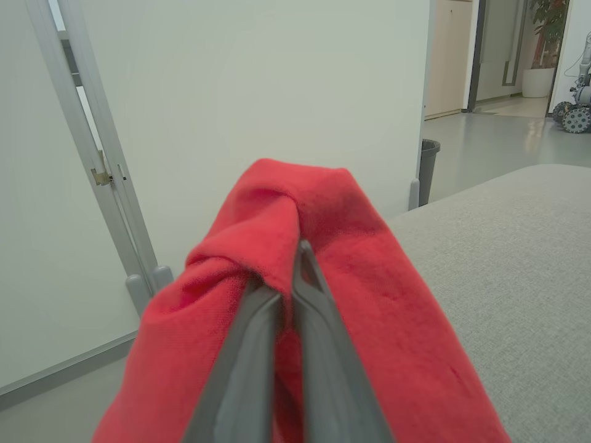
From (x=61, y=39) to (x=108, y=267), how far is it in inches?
18.51

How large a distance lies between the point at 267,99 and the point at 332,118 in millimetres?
218

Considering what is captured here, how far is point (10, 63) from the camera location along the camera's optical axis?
1.538ft

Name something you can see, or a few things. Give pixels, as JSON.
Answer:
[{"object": "bright red garment", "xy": [374, 320]}]

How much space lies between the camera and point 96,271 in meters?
0.656

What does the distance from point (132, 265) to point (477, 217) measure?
0.742 metres

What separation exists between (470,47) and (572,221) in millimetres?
3776

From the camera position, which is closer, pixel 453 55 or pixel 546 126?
pixel 546 126

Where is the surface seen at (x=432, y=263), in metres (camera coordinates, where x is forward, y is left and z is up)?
(0.439, -0.193, -0.059)

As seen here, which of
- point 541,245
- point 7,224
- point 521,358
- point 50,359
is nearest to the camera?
point 521,358

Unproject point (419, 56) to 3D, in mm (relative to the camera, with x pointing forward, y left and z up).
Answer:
(977, -395, 529)

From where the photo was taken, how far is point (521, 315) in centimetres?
33.8

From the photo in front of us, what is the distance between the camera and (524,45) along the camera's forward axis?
3.886 metres

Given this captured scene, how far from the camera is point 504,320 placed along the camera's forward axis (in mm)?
335

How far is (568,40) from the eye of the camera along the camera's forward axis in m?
2.774

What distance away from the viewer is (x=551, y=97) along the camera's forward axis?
2942 millimetres

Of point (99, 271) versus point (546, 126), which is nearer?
point (99, 271)

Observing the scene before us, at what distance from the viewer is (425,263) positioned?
440mm
